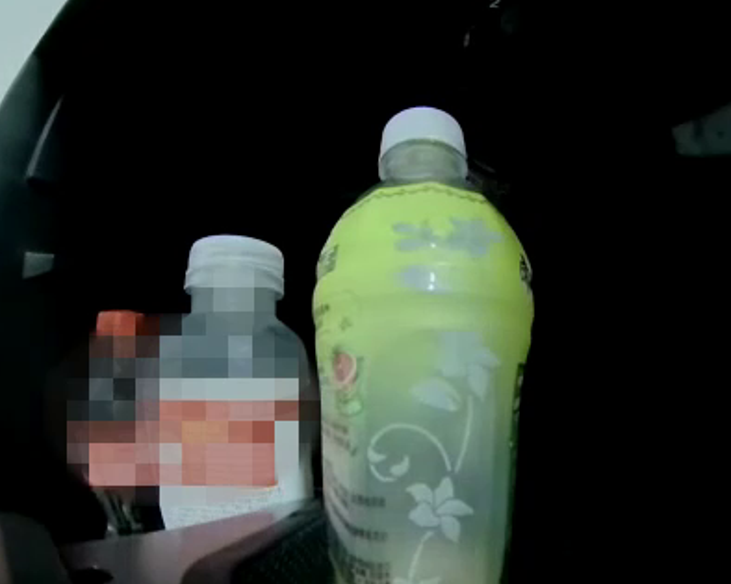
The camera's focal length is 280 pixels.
> Between the spot at pixel (281, 501) and the spot at pixel (494, 297), which is at greater depth?
the spot at pixel (281, 501)
> Between the spot at pixel (281, 501) and the spot at pixel (344, 345), how far is it (cm)?
about 8.1 cm
> What distance is the spot at pixel (344, 345) from the camera at (cm)?
about 6.6 cm
